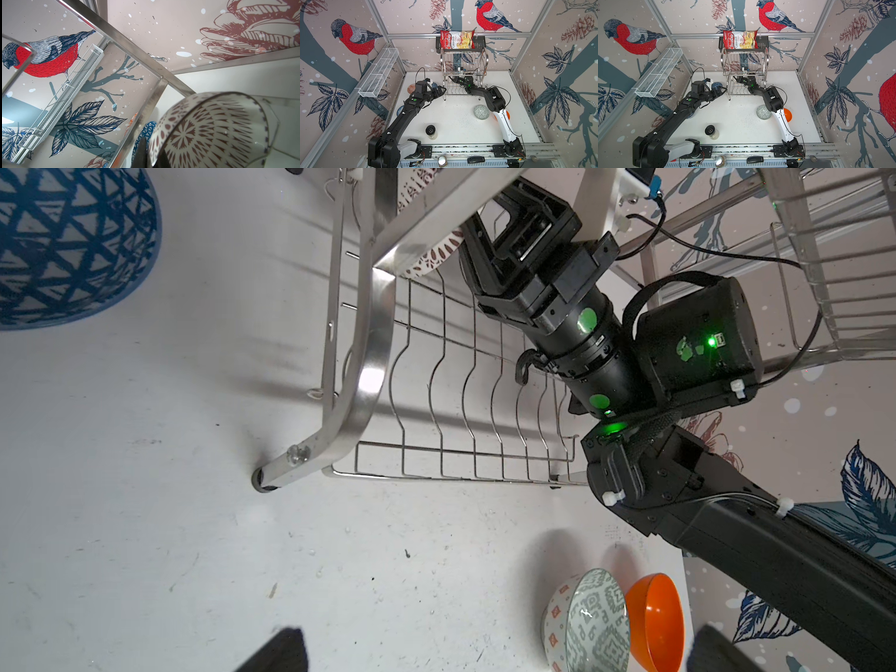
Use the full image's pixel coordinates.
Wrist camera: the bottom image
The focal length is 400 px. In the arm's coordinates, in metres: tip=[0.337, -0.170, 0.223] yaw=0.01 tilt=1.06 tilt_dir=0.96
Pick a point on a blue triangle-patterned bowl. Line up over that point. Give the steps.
Blue triangle-patterned bowl: pixel (37, 196)
Where the gripper would land: (234, 596)
Error right in the image: about -0.121 m
Error up in the image: about 0.177 m
Image right, in the arm's axes = (cos(yaw), sin(yaw)) = (cos(0.01), sin(0.01)) = (1.000, 0.010)
Image up, in the arm's axes = (-sin(yaw), cos(yaw)) = (-0.010, 1.000)
Move = error right * image right + error up * image up = -0.121 * (1.000, 0.010) + 0.177 * (-0.010, 1.000) = (-0.123, 0.176) m
Target = tip + move = (0.337, -0.170) + (-0.123, 0.176) = (0.214, 0.006) m
Distance to move = sqrt((-0.123)^2 + 0.176^2) = 0.215 m
Lined up already (within 0.02 m)? 0.215 >= 0.02, so no
